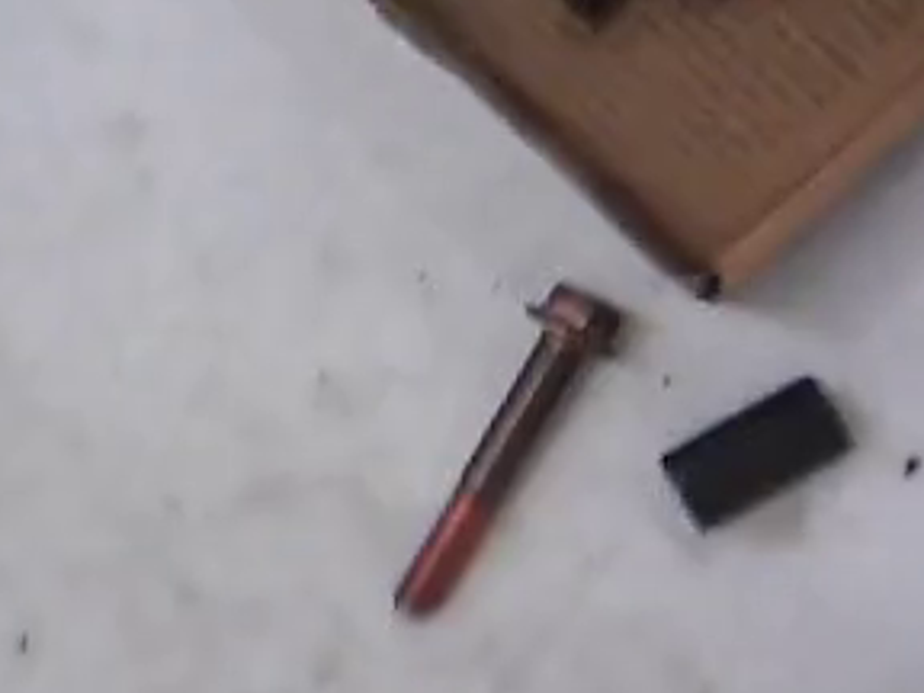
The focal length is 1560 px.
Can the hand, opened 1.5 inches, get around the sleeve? Yes
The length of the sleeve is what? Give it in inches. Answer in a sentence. In real life, the sleeve is about 1.3 inches long.
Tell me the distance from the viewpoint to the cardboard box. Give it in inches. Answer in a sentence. From the lens, the cardboard box is about 12.0 inches away.
